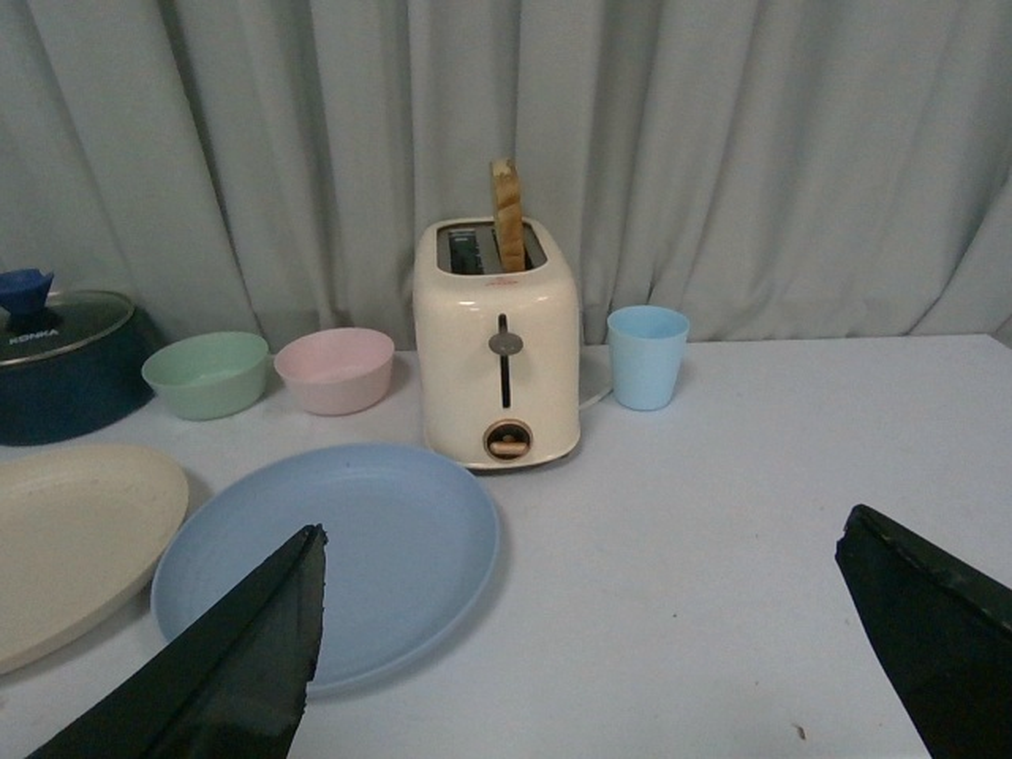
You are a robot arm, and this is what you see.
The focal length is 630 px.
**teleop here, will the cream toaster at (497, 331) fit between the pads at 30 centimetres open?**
Yes.

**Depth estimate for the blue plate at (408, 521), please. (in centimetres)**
48

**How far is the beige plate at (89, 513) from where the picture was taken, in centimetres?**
49

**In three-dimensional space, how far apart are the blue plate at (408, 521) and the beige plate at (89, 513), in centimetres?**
26

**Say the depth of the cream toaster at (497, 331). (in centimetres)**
46

